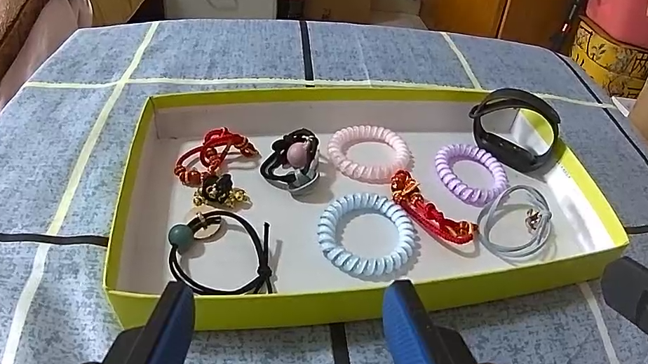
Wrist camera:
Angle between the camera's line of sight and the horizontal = 44°
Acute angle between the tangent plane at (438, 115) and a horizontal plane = 76°
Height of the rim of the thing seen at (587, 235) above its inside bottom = 3 cm
